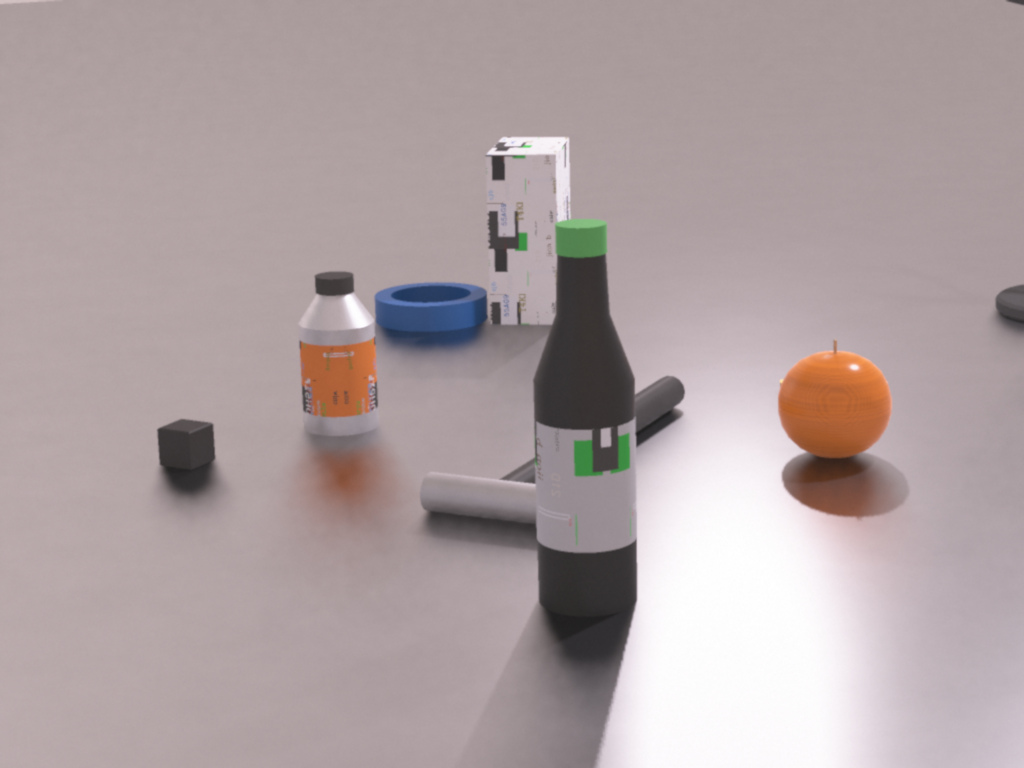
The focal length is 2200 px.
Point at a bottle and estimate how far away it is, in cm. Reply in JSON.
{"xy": [338, 360], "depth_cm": 168.5}
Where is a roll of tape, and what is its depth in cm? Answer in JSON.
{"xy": [431, 306], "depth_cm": 202.8}
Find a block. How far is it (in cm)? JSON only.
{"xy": [186, 444], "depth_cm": 161.6}
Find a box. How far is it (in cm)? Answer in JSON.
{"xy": [525, 226], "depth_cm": 202.4}
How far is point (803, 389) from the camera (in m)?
1.578
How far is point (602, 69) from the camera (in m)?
4.034
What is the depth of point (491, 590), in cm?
135.4
